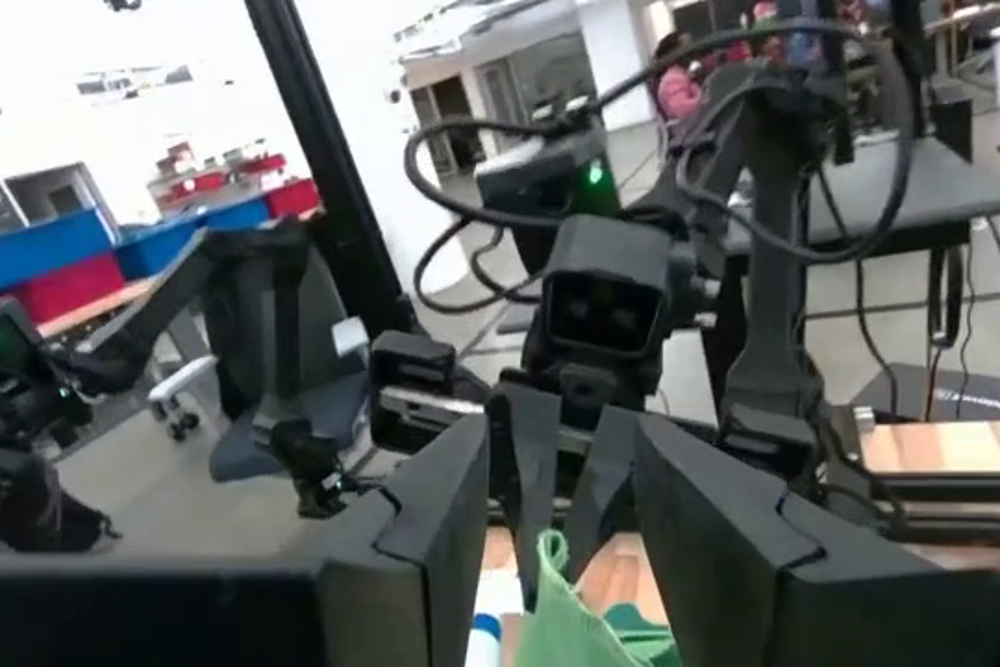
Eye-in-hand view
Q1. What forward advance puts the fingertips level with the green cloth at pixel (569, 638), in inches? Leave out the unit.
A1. 1.1

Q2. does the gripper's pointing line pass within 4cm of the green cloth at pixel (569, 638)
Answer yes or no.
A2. No

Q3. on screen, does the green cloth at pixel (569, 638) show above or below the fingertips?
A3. Below

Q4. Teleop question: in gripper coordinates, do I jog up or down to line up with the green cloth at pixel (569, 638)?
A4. down

